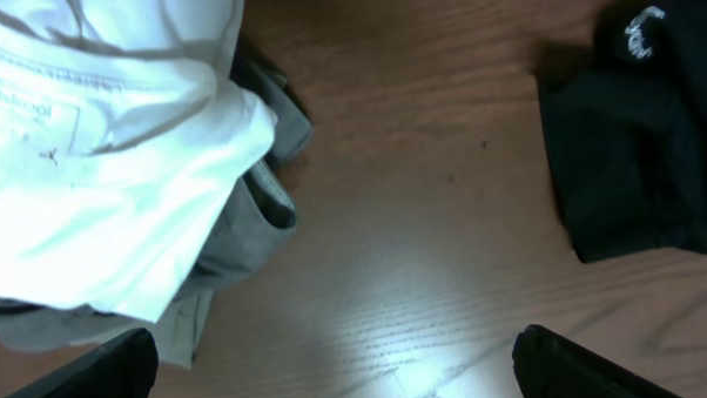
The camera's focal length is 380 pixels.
(1) Fingertips: closer than 30 cm to the white garment at x=113, y=139?
Solution: Yes
(2) Vertically, in the gripper's view, how far is the small white logo at x=642, y=17 from the jaws' center line in centimetres? Answer in a sentence.
Solution: In the eye-in-hand camera, the up/down gap between the gripper's aim and the small white logo at x=642, y=17 is 7.9 cm up.
(3) How far are the gripper fingertips from the black fabric at x=624, y=113 in centimetres? Answer in a sentence.
Solution: The black fabric at x=624, y=113 lies roughly 27.8 cm from the fingertips.
(4) Does the small white logo at x=642, y=17 appear on the left or right relative to the tool tip? Answer in a sentence.
Solution: For alignment with the small white logo at x=642, y=17, the direction of travel is right.
(5) Find the distance between the small white logo at x=642, y=17 and the camera. I need it in centimetres. Answer in a sentence.
Solution: The small white logo at x=642, y=17 has a depth from the camera of 27.0 cm.
